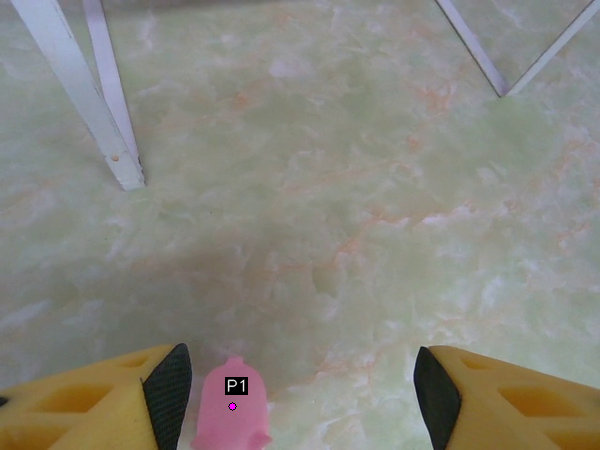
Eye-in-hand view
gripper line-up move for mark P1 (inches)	left 1, then down 3
